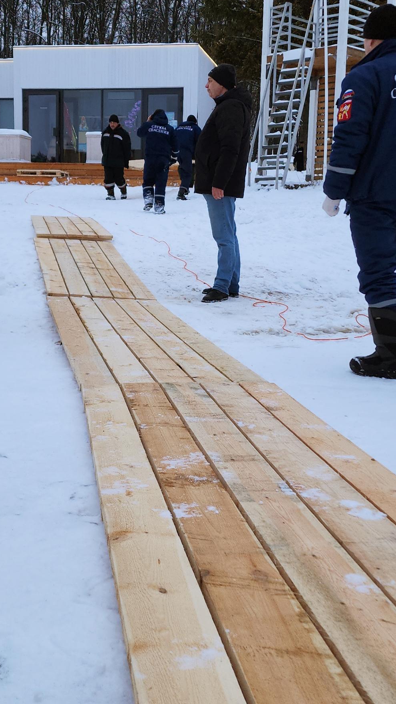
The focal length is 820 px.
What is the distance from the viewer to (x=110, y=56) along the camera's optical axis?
73.5 ft

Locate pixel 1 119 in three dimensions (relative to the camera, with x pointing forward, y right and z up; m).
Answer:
(24.19, -5.92, 7.00)

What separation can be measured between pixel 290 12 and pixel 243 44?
30.4ft

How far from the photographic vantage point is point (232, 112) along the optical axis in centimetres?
558

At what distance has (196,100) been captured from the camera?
22.3 metres

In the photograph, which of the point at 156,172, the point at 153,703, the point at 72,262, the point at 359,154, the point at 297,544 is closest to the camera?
the point at 153,703

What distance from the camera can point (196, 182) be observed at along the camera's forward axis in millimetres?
5741

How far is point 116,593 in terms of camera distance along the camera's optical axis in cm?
165

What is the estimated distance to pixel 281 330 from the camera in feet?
16.5

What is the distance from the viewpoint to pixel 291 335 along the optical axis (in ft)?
16.1

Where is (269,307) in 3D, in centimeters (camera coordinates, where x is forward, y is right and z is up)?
(581, 50, 32)

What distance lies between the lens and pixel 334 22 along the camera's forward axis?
17042mm

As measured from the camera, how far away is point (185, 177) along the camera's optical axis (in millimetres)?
14877

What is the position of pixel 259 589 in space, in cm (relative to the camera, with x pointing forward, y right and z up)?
(166, 12, -47)

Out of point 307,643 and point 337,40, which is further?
point 337,40

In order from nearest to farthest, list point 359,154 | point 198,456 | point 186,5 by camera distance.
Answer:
1. point 198,456
2. point 359,154
3. point 186,5

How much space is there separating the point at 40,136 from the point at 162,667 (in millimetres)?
23321

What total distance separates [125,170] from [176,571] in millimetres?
17576

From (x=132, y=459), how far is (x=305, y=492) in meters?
0.53

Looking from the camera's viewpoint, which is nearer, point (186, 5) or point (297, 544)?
point (297, 544)

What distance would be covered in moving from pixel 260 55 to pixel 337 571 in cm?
2268

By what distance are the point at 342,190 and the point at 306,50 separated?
11077mm

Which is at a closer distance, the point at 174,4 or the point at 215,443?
the point at 215,443
